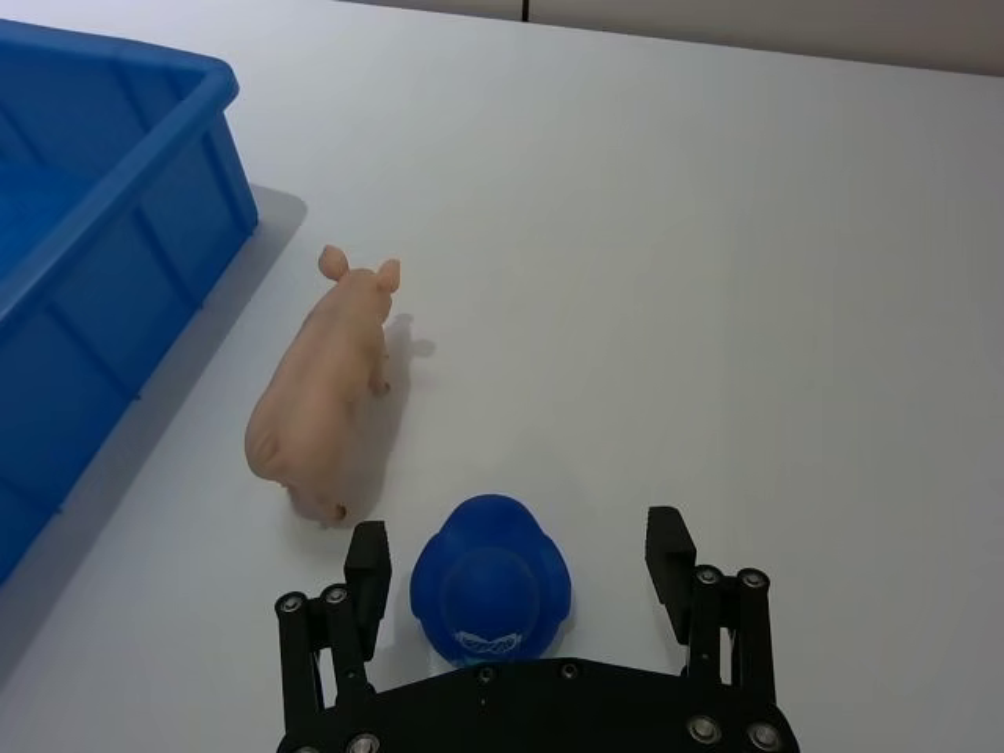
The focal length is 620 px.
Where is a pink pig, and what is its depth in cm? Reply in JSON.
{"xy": [320, 413], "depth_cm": 18.2}
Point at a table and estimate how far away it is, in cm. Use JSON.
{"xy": [752, 283], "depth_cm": 27.9}
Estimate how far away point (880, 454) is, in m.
0.231
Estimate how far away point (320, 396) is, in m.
0.184
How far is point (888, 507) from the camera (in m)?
0.218
